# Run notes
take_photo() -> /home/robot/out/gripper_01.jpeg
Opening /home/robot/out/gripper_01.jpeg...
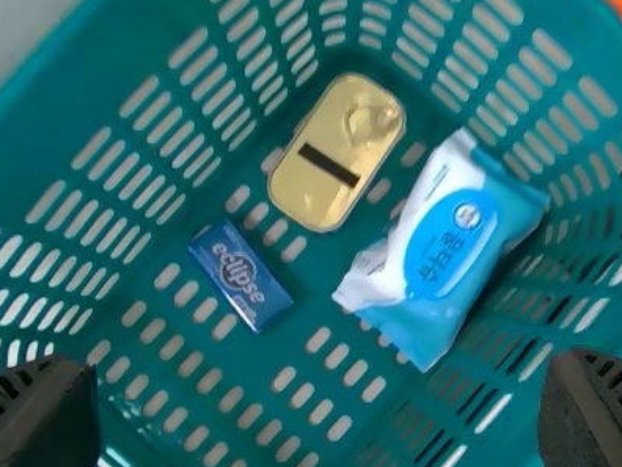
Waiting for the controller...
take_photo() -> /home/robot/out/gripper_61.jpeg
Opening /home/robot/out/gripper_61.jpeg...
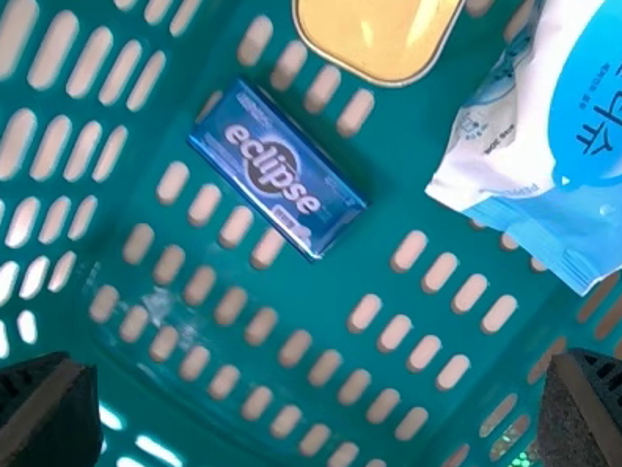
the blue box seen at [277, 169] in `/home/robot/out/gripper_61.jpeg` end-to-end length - 75 mm
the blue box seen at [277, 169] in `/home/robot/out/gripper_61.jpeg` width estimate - 38 mm
